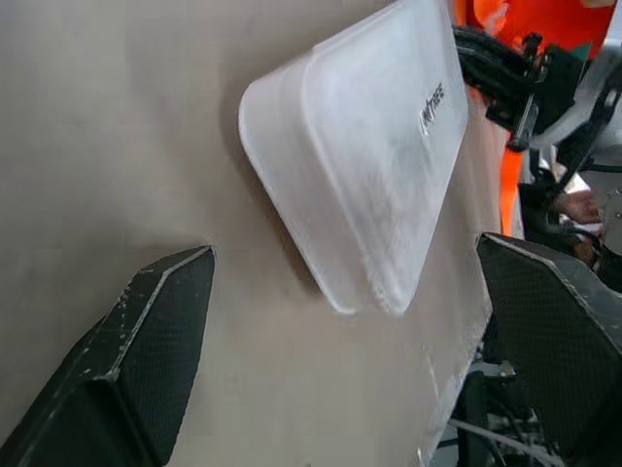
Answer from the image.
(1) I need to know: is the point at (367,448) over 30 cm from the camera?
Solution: no
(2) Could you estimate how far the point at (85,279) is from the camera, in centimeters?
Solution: Its depth is about 7.9 cm.
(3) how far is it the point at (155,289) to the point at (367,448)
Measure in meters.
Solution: Roughly 0.135 m in a straight line.
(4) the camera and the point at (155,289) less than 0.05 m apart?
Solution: no
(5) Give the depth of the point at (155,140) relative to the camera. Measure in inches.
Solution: 3.7 in from the camera.
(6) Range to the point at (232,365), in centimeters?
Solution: 10.5 cm or so.
